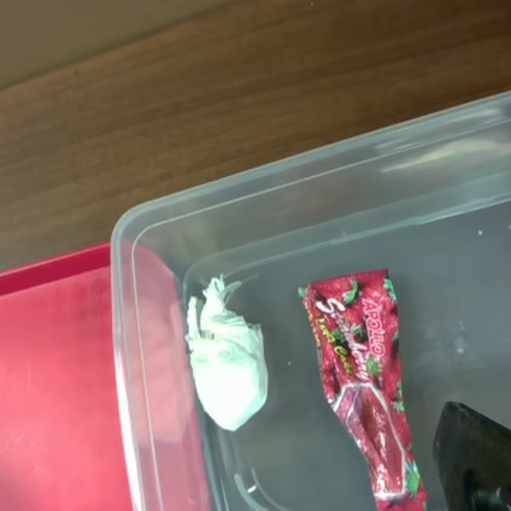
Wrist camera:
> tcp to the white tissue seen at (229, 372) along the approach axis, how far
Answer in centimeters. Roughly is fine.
14 cm in the pointing direction.
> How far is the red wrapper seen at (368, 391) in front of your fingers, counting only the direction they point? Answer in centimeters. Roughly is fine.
13 cm ahead.
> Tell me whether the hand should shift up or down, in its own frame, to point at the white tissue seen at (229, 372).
Move down.
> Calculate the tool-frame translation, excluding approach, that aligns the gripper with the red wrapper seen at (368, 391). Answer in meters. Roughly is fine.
It's 0.09 m to the right and 0.11 m down.
